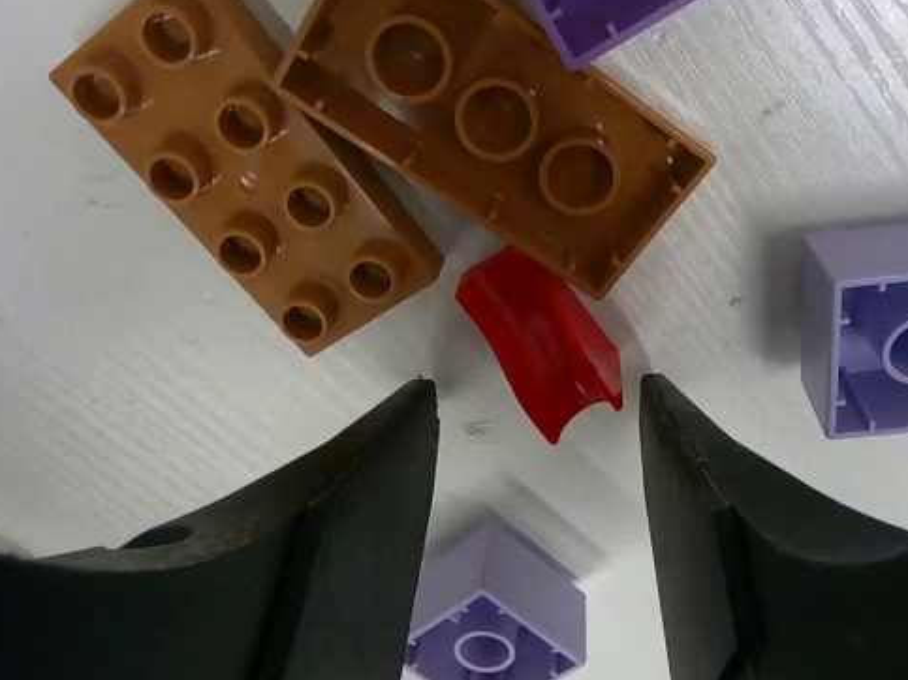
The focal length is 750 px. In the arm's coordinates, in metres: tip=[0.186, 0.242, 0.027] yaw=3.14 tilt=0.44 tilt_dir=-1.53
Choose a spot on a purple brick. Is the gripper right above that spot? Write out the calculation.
Purple brick: at (499, 611)
Going straight down, the gripper lands at: (537, 392)
Offset right in the image: about -0.009 m
Offset up in the image: about -0.047 m
Image right, in the arm's axes = (cos(yaw), sin(yaw)) = (cos(3.14), sin(3.14)) = (-1.000, 0.002)
Image up, in the arm's axes = (-sin(yaw), cos(yaw)) = (-0.002, -1.000)
Move = offset right * image right + offset up * image up = -0.009 * (-1.000, 0.002) + (-0.047) * (-0.002, -1.000) = (0.009, 0.047) m
New position = tip + move = (0.186, 0.242) + (0.009, 0.047) = (0.195, 0.289) m
Distance to move = sqrt(0.009^2 + 0.047^2) = 0.048 m
Lined up (within 0.02 m)? 0.048 >= 0.02, so no
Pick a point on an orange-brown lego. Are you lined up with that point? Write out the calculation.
Orange-brown lego: at (290, 207)
Going straight down, the gripper lands at: (537, 392)
Offset right in the image: about -0.039 m
Offset up in the image: about 0.042 m
Image right, in the arm's axes = (cos(yaw), sin(yaw)) = (cos(3.14), sin(3.14)) = (-1.000, 0.002)
Image up, in the arm's axes = (-sin(yaw), cos(yaw)) = (-0.002, -1.000)
Move = offset right * image right + offset up * image up = -0.039 * (-1.000, 0.002) + 0.042 * (-0.002, -1.000) = (0.039, -0.042) m
New position = tip + move = (0.186, 0.242) + (0.039, -0.042) = (0.225, 0.200) m
Distance to move = sqrt(0.039^2 + (-0.042)^2) = 0.057 m
Lined up (within 0.02 m)? 0.057 >= 0.02, so no
